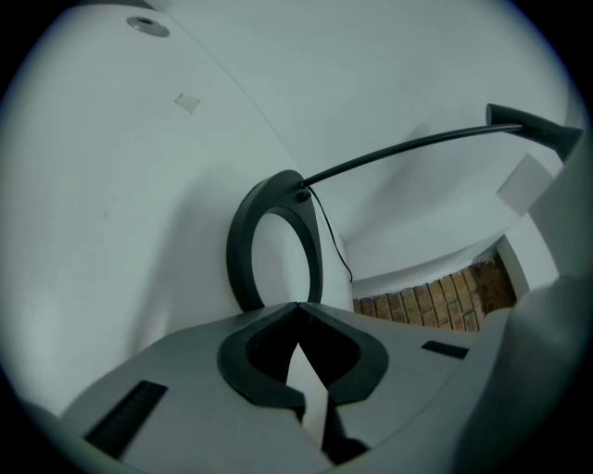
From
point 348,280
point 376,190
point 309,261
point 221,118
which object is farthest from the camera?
point 348,280

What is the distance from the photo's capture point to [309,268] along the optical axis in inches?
7.58

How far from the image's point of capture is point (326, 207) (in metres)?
0.365

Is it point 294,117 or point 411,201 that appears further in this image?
point 411,201

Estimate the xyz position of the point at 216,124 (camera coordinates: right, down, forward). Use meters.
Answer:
(-0.081, -0.113, 0.111)

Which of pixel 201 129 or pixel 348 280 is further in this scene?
pixel 348 280

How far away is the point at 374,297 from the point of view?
48.6 cm

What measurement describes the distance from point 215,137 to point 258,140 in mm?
82

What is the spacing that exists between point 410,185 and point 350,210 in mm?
171

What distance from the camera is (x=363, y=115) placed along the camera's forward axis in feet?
0.627

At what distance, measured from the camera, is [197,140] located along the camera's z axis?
0.295ft

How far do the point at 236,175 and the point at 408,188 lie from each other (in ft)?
1.282

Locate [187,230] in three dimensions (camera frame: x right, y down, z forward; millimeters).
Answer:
(-66, -2, 74)

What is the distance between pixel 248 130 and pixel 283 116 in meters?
0.096

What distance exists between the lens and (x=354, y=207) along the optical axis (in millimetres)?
357

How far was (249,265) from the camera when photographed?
11.3 cm

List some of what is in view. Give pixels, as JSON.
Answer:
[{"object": "thin stem", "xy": [408, 148]}]

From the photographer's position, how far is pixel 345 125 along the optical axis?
212 millimetres
